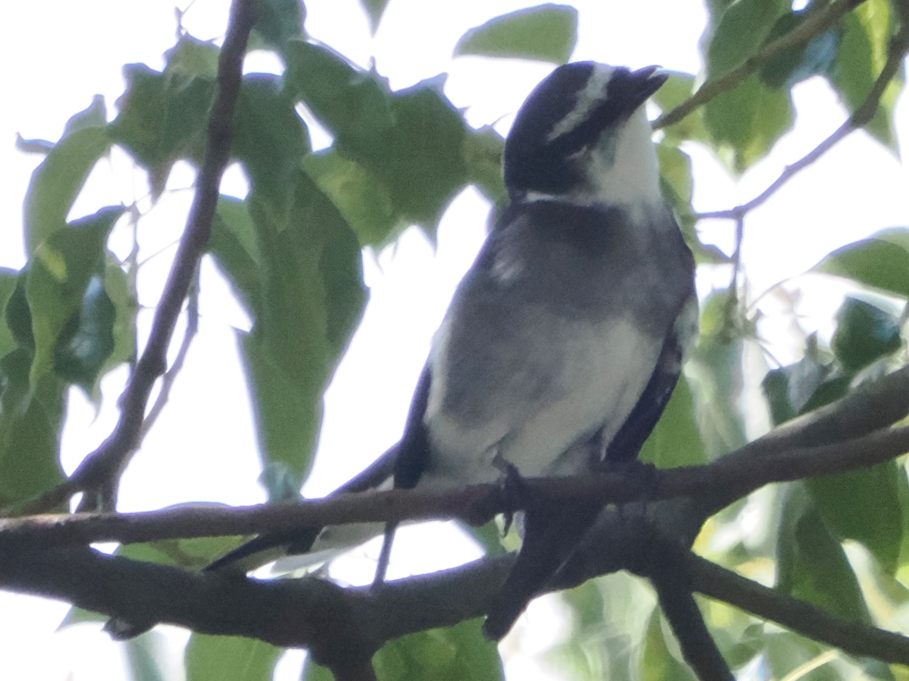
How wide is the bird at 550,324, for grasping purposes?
A grasp on the bird at 550,324 requires a jaw opening of about 50 mm.

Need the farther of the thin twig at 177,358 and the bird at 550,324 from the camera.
Comparing how far the thin twig at 177,358 and the bird at 550,324 are from the camera, the farther is the bird.

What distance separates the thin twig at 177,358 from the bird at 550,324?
The real-world distance between the thin twig at 177,358 and the bird at 550,324 is approximately 82 mm.

